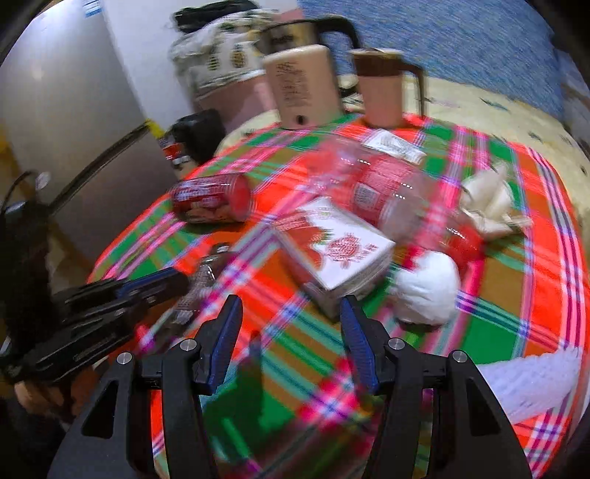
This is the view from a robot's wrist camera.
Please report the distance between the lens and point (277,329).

14.3 cm

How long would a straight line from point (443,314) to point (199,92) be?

134.4 cm

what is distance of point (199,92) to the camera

95.9 cm

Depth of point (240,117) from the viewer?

105.0 cm

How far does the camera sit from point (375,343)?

7.8 cm

